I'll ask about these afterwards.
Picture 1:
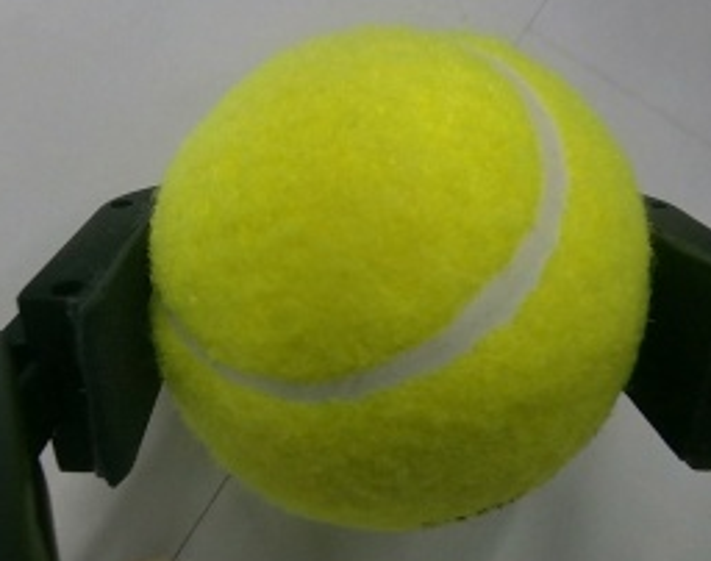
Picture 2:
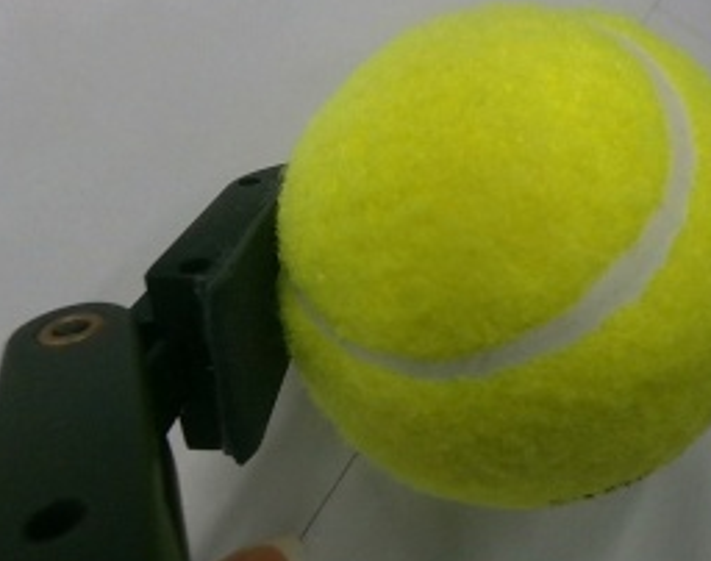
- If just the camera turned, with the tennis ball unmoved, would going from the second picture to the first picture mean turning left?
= no
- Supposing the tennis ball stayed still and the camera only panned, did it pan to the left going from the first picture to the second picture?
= yes
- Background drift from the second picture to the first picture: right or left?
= left
